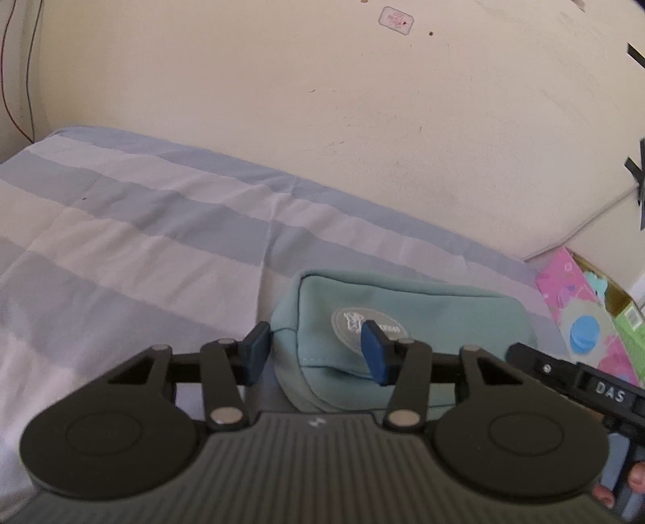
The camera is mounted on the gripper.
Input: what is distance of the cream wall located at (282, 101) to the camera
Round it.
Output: 30 cm or so.
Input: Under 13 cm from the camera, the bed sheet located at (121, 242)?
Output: No
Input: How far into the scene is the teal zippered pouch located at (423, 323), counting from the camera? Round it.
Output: The camera is 17 cm from the teal zippered pouch located at (423, 323).
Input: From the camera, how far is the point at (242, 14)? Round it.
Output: Estimated at 23 cm.
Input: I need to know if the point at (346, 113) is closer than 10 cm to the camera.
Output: No
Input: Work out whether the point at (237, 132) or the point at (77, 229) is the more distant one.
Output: The point at (237, 132), by depth.
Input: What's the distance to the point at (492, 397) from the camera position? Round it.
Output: 6 cm.
